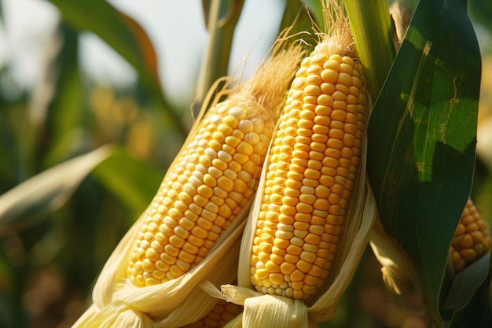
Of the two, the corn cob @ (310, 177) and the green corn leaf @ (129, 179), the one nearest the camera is the corn cob.
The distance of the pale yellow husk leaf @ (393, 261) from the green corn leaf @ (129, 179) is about 321 mm.
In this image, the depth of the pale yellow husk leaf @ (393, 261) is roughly 487 mm.
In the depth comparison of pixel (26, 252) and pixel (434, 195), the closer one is pixel (434, 195).
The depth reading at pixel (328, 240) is 437 mm.
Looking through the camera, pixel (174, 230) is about 461 mm away.
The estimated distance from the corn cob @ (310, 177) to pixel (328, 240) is 39 mm.
